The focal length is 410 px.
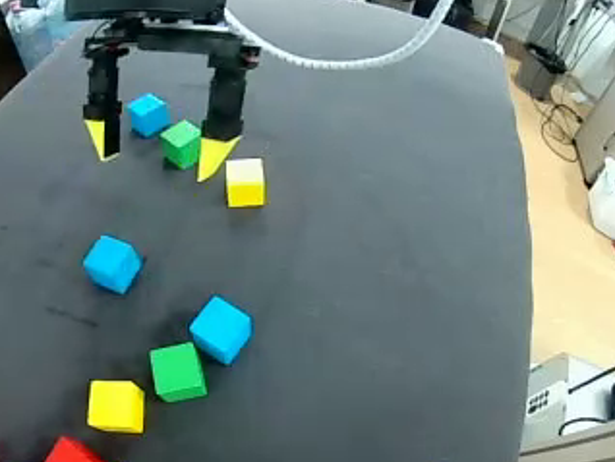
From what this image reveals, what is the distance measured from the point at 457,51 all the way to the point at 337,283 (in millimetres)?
494

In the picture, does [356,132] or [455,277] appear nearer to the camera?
[455,277]

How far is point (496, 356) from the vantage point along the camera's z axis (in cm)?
29.7

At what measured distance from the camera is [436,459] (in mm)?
245

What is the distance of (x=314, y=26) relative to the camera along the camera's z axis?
57.6 cm

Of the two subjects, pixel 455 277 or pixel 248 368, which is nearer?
pixel 248 368

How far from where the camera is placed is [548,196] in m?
1.550

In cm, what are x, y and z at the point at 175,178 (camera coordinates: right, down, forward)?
(-12.1, -5.2, 36.6)

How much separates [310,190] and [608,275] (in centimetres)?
160.4

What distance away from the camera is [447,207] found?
0.381 metres

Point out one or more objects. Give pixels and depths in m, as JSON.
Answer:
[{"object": "red cube", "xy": [72, 459], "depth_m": 0.192}]

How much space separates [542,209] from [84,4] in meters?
1.706

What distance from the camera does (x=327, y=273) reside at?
32.3 cm

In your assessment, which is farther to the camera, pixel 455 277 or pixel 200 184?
pixel 200 184

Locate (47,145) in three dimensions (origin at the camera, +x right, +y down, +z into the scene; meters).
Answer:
(-0.285, -0.113, 0.387)

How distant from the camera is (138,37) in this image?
0.236 meters

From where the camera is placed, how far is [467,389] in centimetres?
27.8

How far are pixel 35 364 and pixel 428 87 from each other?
53.2 cm
